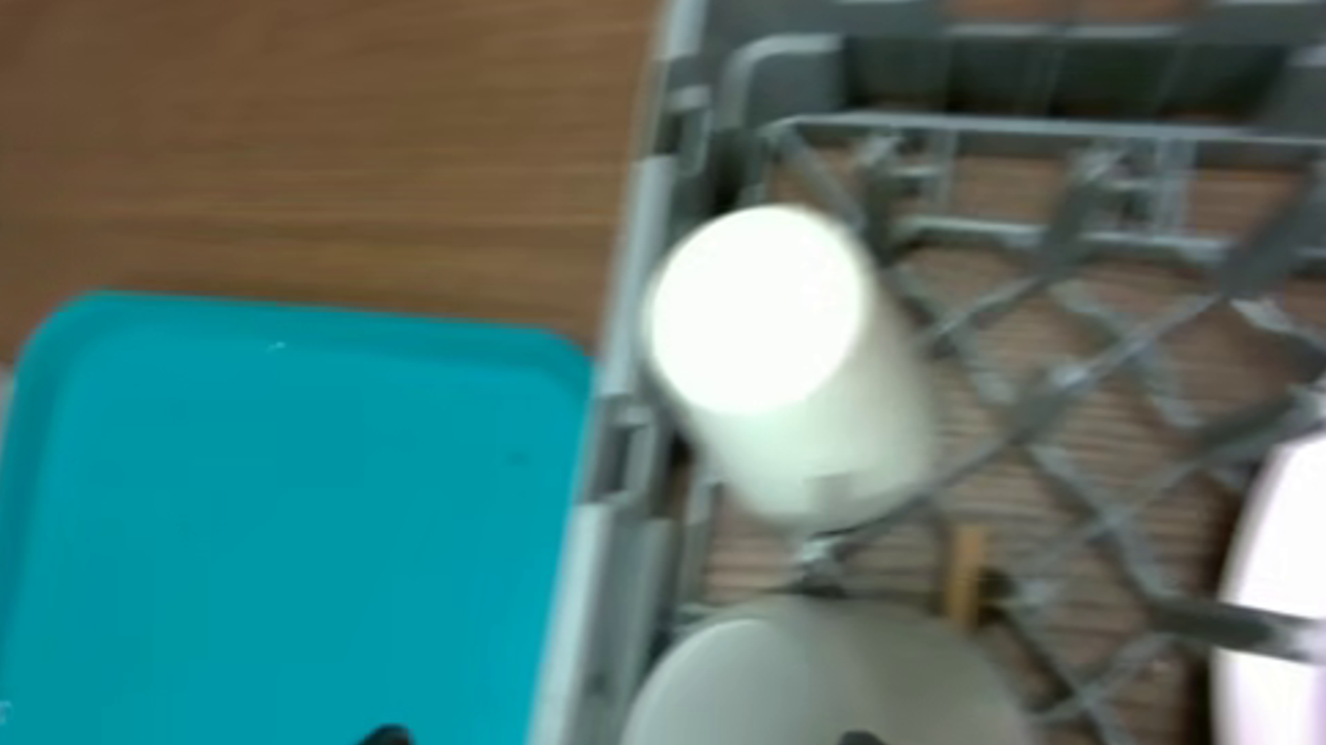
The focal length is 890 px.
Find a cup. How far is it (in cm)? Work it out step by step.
Pixel: (779, 346)
Edge pixels: (685, 430), (898, 310)
Span in the image = √((898 - 685)² + (430 - 310)²) = 244 px
Physical span ≈ 6.2 cm
Depth = focal length × physical span / span in the image = 890 × 6.2 / 244 = 22.6 cm
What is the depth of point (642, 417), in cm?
24.3
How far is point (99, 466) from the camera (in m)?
0.406
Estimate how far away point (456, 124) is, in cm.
37.9
